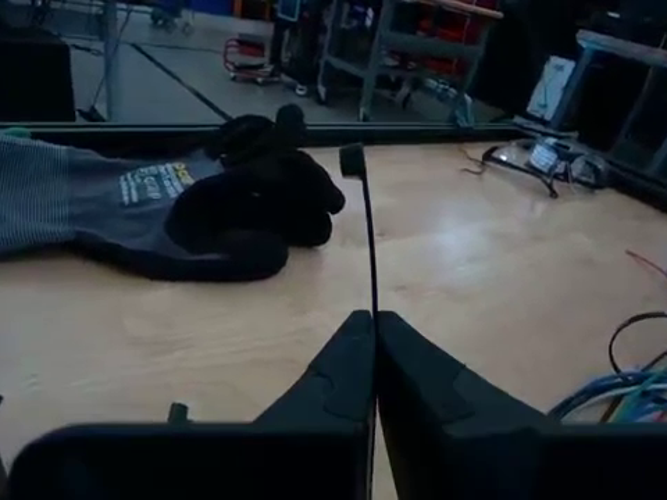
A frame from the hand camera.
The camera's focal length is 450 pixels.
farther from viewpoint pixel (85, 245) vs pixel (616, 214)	pixel (616, 214)
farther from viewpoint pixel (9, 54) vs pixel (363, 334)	pixel (9, 54)
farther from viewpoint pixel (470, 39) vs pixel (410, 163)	pixel (470, 39)
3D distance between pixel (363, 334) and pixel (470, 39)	416.9 cm
